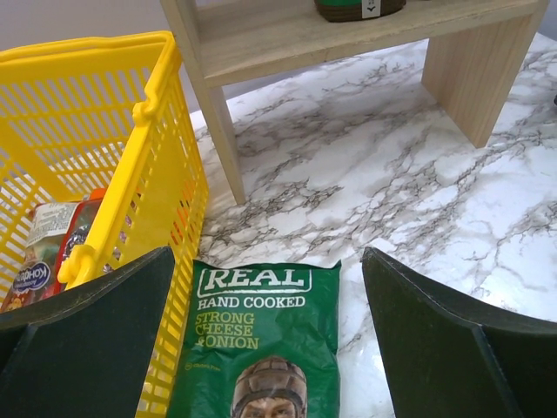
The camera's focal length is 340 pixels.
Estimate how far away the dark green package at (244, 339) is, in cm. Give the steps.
Actual size ≈ 16.5 cm
Edges: (184, 339), (336, 340)
Apparent size = √((336 - 184)² + (340 - 339)²) = 152 px
Depth = focal length × actual size / apparent size = 340 × 16.5 / 152 = 36.9 cm
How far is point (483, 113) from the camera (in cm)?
49.4
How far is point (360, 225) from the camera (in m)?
0.48
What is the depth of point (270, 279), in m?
0.39
